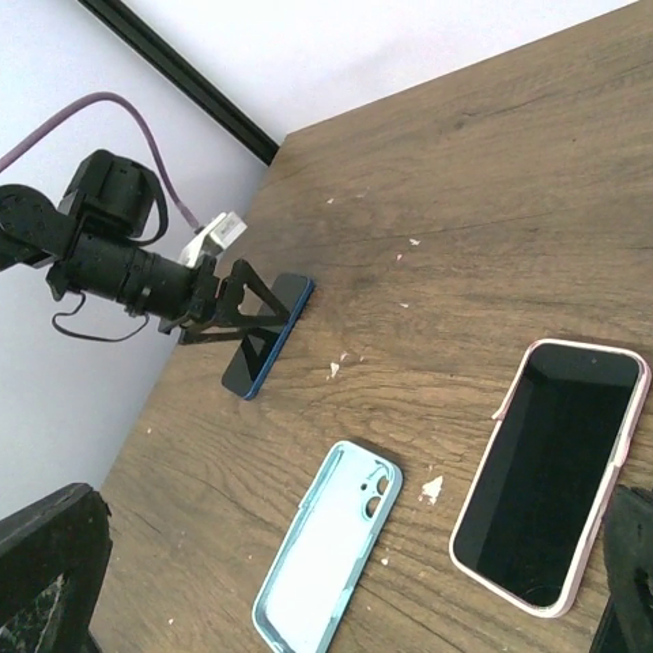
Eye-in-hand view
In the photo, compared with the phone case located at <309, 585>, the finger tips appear higher.
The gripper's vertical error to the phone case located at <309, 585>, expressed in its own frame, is 26.3 centimetres down.
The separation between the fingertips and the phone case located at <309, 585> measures 33.0 centimetres.
